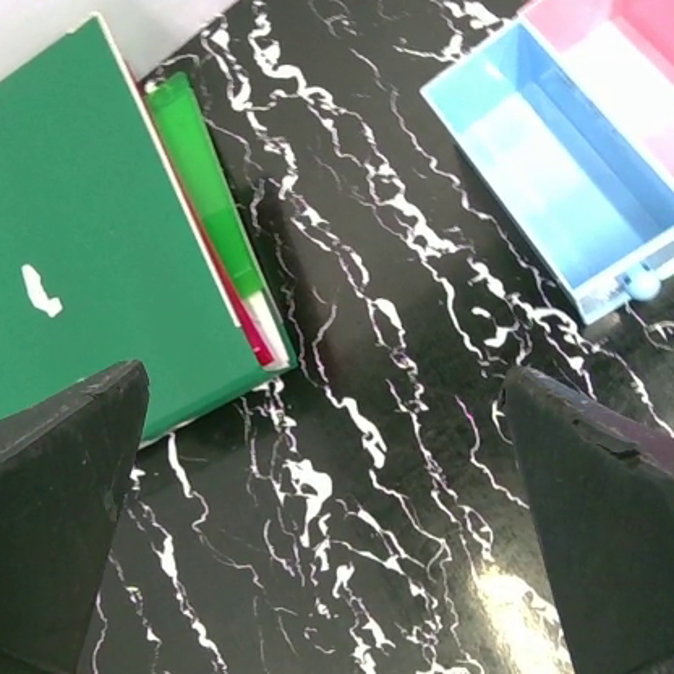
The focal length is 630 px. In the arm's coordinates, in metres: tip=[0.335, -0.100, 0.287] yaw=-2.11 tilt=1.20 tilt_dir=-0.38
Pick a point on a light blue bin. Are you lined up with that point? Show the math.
Light blue bin: pixel (606, 217)
Where the gripper would land, going straight down: (494, 452)
Offset right in the image ≈ 0.081 m
Offset up in the image ≈ 0.144 m
Image right, in the arm's axes = (cos(yaw), sin(yaw)) = (cos(-2.11), sin(-2.11)) = (-0.513, -0.858)
Image up, in the arm's axes = (-sin(yaw), cos(yaw)) = (0.858, -0.513)
Move = offset right * image right + offset up * image up = 0.081 * (-0.513, -0.858) + 0.144 * (0.858, -0.513) = (0.082, -0.143) m
Target = tip + move = (0.335, -0.100) + (0.082, -0.143) = (0.417, -0.243) m
Distance to move = sqrt(0.082^2 + (-0.143)^2) = 0.165 m
Lined up (within 0.02 m)? 0.165 >= 0.02, so no
